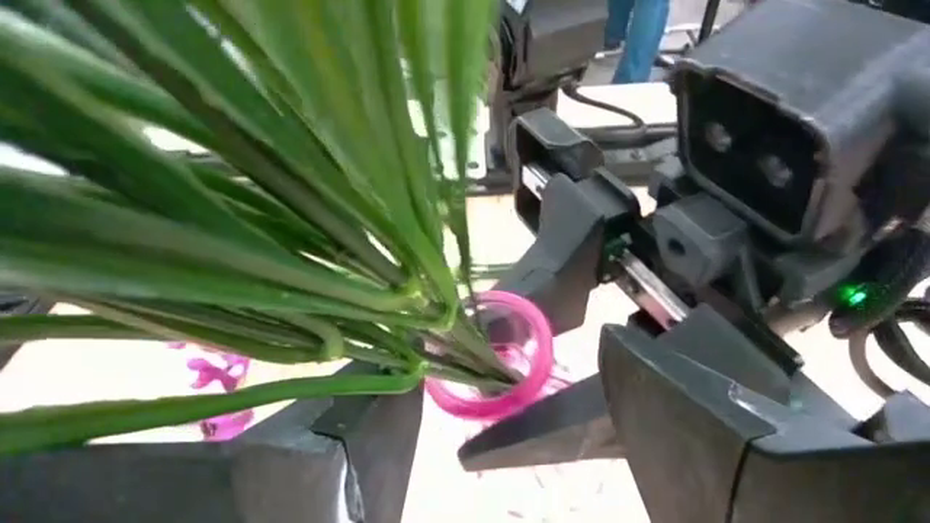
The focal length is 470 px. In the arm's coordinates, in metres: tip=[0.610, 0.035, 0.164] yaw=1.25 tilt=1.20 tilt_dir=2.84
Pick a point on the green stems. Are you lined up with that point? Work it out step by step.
Green stems: pixel (291, 218)
Spot straight below the gripper: (514, 407)
Offset right in the picture ~ -0.033 m
Offset up in the picture ~ -0.016 m (as if seen from straight overhead; perspective puts the point's pixel above the landing spot)
Picture right, in the arm's axes = (cos(yaw), sin(yaw)) = (cos(1.25), sin(1.25)) = (0.315, 0.949)
Picture up, in the arm's axes = (-sin(yaw), cos(yaw)) = (-0.949, 0.315)
Move = offset right * picture right + offset up * picture up = -0.033 * (0.315, 0.949) + (-0.016) * (-0.949, 0.315) = (0.005, -0.036) m
Target = tip + move = (0.610, 0.035) + (0.005, -0.036) = (0.615, -0.001) m
Length of the move = sqrt(0.005**2 + (-0.036)**2) = 0.036 m
Lined up (within 0.02 m)? 0.036 >= 0.02, so no
